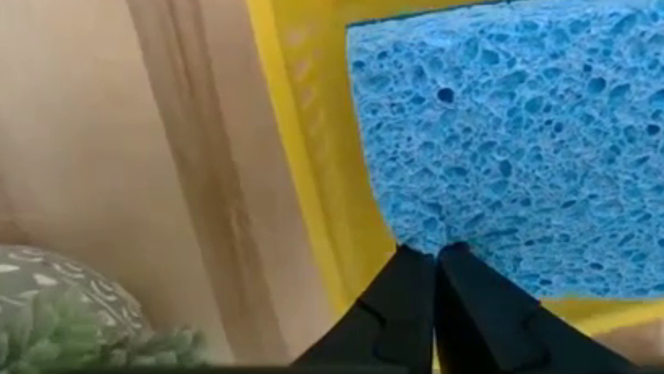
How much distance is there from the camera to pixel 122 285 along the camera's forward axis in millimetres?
205

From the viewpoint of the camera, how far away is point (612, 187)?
94mm

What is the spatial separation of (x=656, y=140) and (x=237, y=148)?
0.133 meters

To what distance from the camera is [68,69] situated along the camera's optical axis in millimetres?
174

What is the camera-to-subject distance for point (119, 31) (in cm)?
17.0

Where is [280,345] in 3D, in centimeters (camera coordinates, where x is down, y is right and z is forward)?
(6.4, -2.0, 21.9)

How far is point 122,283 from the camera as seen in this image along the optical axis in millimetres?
205

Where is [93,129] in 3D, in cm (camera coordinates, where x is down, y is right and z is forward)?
(-1.9, -7.8, 18.2)

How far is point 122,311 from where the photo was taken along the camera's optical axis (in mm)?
173

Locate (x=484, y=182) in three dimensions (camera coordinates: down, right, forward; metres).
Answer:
(-0.001, 0.029, 0.098)

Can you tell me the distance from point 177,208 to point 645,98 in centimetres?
15.5

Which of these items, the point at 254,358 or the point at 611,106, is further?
the point at 254,358

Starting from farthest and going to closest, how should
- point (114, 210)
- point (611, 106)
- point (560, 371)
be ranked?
point (114, 210) > point (611, 106) > point (560, 371)

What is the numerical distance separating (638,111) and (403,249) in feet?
0.160

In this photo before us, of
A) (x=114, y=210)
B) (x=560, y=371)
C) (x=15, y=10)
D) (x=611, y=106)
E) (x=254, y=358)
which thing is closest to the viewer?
(x=560, y=371)

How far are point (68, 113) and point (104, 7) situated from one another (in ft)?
0.121

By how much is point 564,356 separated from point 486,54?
51mm

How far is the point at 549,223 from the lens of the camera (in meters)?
0.099

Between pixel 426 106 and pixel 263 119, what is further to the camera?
pixel 263 119

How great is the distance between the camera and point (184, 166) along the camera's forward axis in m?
0.188

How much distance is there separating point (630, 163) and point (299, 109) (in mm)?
70

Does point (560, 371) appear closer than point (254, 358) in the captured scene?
Yes

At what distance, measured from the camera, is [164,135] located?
0.183 meters
